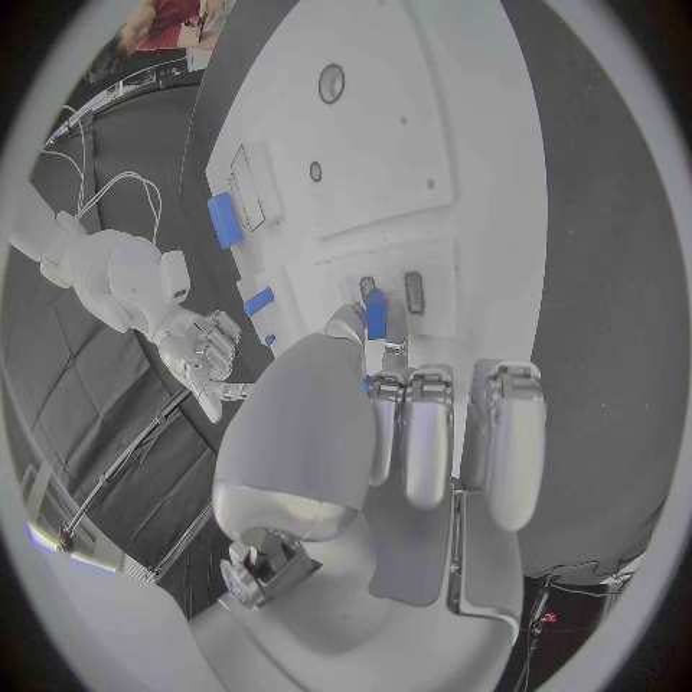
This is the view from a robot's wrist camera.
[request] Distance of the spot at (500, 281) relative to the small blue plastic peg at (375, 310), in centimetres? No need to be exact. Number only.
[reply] 8
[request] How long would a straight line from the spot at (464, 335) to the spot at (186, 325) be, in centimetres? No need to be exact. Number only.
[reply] 34
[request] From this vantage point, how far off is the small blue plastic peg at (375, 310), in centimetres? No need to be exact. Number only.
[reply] 12
